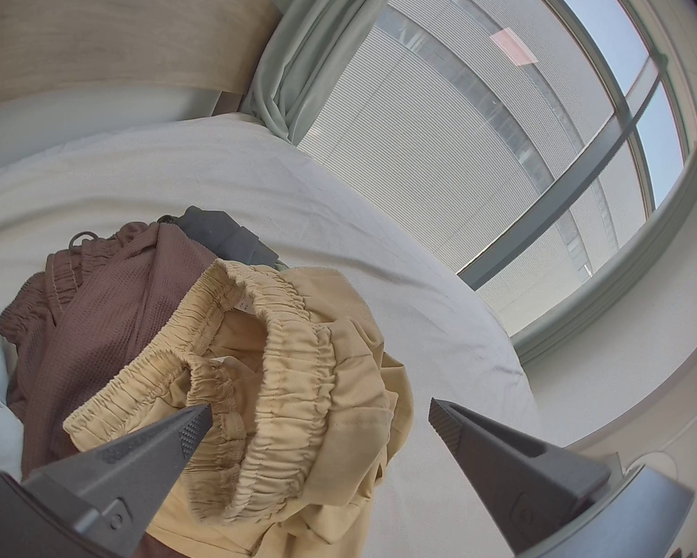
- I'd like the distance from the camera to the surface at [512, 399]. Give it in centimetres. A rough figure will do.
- 71 centimetres.
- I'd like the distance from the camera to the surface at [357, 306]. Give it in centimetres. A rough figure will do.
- 16 centimetres.
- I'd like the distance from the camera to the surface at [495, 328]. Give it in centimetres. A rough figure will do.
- 120 centimetres.
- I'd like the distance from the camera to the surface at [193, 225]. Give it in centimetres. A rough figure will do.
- 23 centimetres.
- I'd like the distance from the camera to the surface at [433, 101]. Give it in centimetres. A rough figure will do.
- 94 centimetres.
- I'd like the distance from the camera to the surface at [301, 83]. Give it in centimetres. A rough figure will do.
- 77 centimetres.
